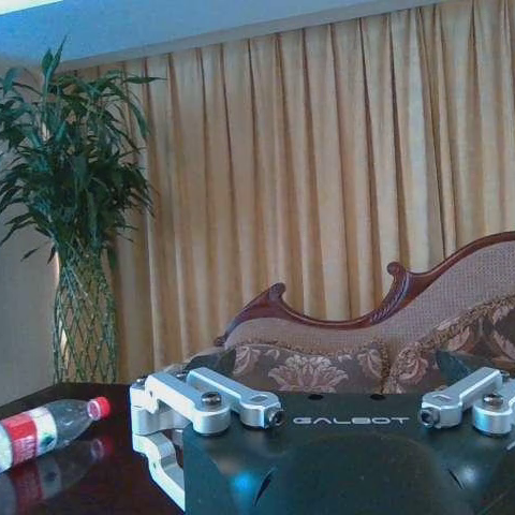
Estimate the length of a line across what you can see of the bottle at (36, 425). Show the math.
Actual span ≈ 6.6 cm
Opposite edges: (29, 410), (48, 452)
Span in the image = √((48 − 29)² + (452 − 410)²) = 46 px
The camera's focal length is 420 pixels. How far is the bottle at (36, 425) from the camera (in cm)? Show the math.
Distance = focal length × actual span / span in the image = 420 × 6.6 / 46 = 60.3 cm
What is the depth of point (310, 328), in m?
1.977
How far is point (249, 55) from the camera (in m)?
2.583
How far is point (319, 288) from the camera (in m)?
2.551
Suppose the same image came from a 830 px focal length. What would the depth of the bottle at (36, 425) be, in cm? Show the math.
Distance = focal length × actual span / span in the image = 830 × 6.6 / 46 = 119.1 cm
